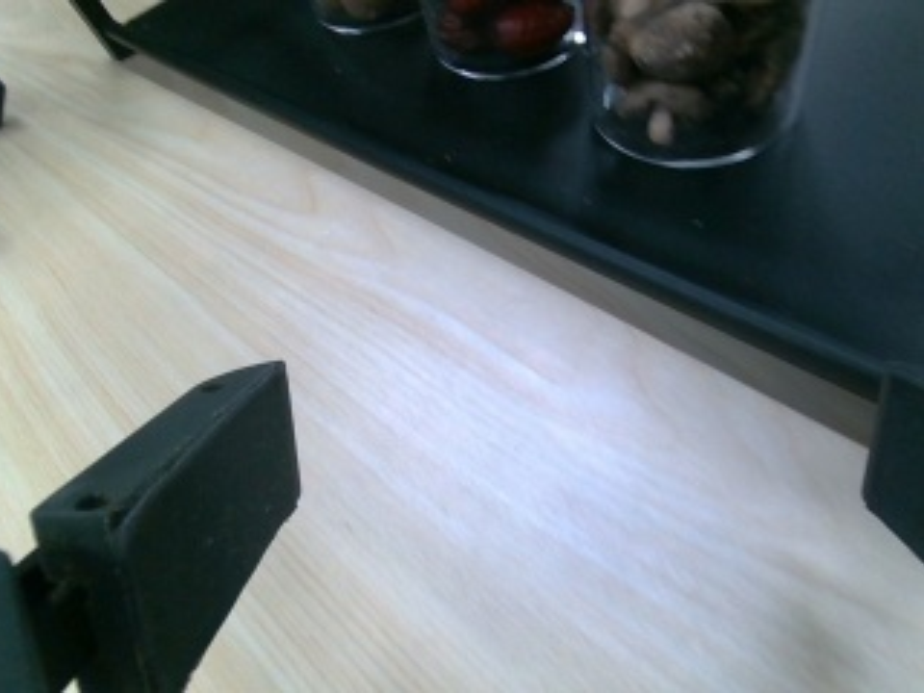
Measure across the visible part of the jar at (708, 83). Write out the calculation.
Physical span: about 5.7 cm
Opposite edges: (593, 83), (798, 83)
Apparent span = 798 - 593 = 205 px
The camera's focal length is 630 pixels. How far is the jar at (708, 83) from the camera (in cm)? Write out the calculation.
Distance from the camera = focal length * physical span / apparent span = 630 * 5.7 / 205 = 17.5 cm
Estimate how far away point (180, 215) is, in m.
0.228
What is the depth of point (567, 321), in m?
0.172
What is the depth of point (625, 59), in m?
0.170
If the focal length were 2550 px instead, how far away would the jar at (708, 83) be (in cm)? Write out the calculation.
Distance from the camera = focal length * physical span / apparent span = 2550 * 5.7 / 205 = 70.9 cm
